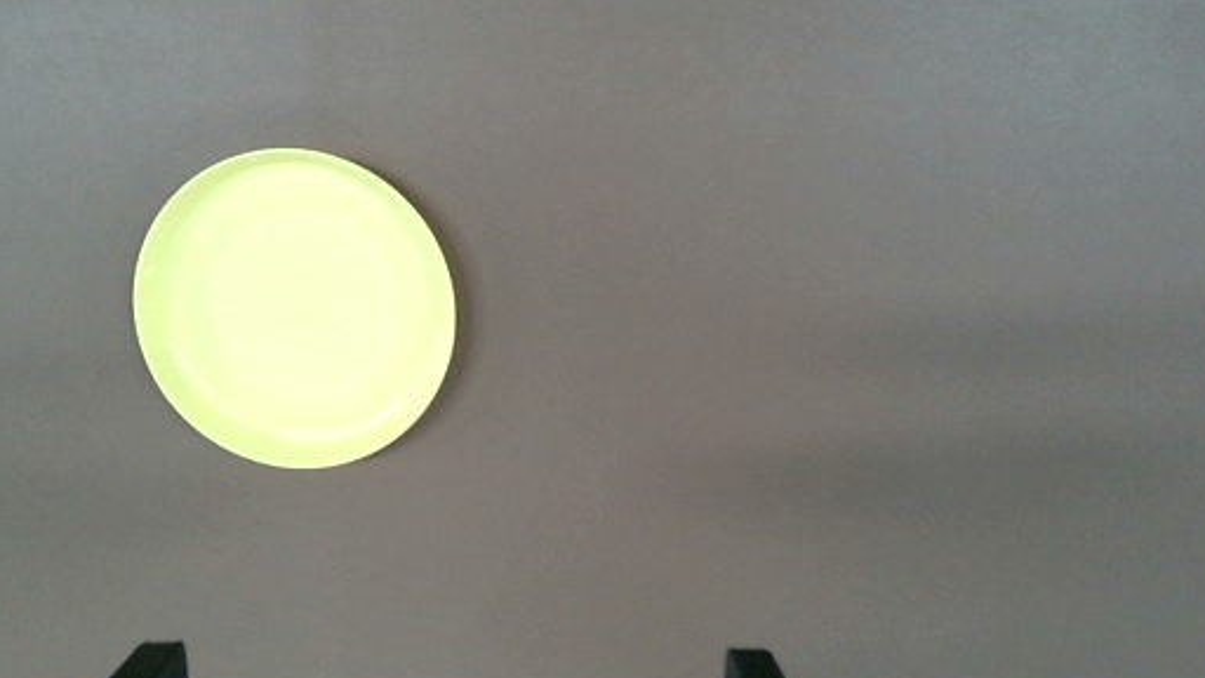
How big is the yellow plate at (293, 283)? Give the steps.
True span ≈ 18.5 cm
Edge pixels: (135, 308), (455, 308)
Span in pixels = 455 - 135 = 320 px
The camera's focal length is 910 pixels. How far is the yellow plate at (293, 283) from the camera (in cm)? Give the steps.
Distance = focal length * true span / span in pixels = 910 * 18.5 / 320 = 52.6 cm
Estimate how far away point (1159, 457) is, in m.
0.531
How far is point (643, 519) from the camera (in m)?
0.553
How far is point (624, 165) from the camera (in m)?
0.509
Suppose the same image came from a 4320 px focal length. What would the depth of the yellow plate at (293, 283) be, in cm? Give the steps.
Distance = focal length * true span / span in pixels = 4320 * 18.5 / 320 = 249.8 cm
